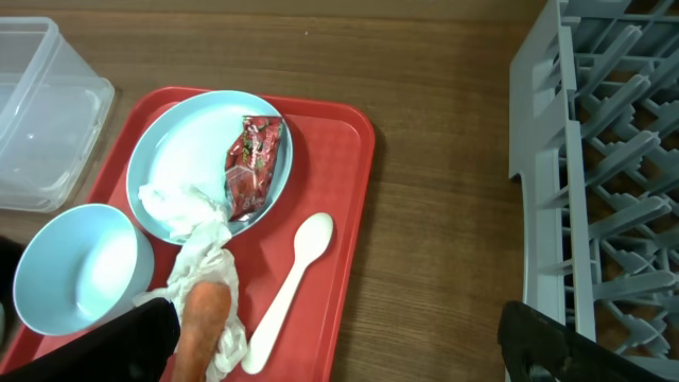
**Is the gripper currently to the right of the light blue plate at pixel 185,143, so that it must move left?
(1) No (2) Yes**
2

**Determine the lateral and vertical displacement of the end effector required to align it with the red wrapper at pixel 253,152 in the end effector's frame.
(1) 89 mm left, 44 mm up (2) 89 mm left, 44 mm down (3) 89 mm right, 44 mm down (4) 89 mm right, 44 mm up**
2

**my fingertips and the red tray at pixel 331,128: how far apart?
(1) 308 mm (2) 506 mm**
1

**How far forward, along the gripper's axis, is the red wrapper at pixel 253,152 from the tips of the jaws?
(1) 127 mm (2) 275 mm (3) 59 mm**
2

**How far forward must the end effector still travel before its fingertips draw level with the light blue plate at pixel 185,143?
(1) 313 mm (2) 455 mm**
1

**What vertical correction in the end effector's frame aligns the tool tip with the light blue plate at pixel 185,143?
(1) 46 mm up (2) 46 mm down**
2

